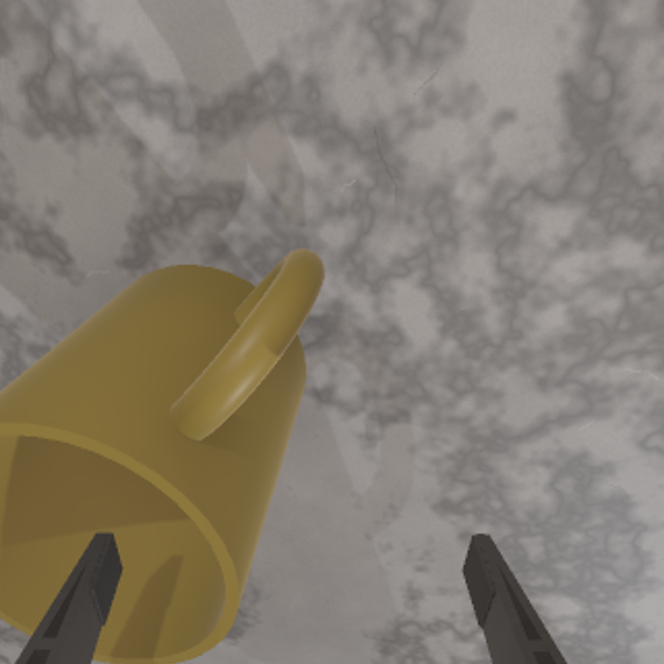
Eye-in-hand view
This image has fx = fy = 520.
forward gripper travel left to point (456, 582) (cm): 4.9
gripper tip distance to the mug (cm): 5.7
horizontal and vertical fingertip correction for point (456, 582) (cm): 6.8 right, 8.8 down
